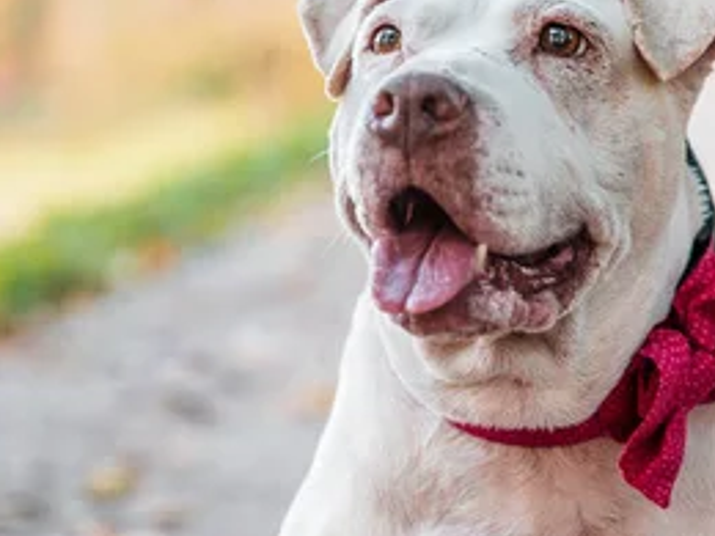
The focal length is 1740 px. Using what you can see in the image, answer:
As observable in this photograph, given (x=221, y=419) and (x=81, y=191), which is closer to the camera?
(x=221, y=419)

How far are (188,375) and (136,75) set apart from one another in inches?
722

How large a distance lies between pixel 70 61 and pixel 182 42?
2.16 m

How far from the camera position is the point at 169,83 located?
2674cm

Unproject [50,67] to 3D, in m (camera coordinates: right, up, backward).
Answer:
(-4.92, 3.22, -27.94)

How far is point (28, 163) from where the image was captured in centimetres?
2497

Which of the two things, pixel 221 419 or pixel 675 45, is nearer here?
pixel 675 45

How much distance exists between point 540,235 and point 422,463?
17.4 inches

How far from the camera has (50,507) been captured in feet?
21.5

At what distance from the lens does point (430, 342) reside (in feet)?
8.87

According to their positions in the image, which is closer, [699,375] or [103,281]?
[699,375]

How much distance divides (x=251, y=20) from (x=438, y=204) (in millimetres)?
23509

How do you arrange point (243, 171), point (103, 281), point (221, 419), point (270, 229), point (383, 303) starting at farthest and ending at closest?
point (243, 171), point (270, 229), point (103, 281), point (221, 419), point (383, 303)

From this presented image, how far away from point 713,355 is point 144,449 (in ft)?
16.2

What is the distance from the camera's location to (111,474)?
691 centimetres

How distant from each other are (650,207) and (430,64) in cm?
45

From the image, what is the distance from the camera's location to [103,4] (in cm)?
2676

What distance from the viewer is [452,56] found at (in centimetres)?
262

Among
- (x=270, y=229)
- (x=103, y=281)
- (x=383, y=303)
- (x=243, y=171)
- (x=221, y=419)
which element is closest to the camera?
(x=383, y=303)

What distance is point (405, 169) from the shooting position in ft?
8.37

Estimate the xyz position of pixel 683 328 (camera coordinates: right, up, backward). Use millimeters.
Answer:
(522, -97, -2775)

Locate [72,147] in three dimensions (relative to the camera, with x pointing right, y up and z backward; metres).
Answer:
(-4.39, 1.87, -26.88)

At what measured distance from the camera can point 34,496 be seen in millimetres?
6681
